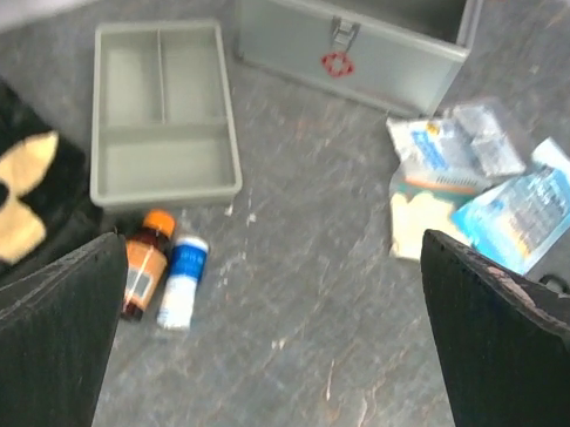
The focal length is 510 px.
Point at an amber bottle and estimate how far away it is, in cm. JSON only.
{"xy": [148, 243], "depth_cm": 45.7}
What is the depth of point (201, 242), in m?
0.478
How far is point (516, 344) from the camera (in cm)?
8.9
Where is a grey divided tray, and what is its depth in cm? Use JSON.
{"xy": [165, 155], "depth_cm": 54.5}
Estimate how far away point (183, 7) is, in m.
0.662
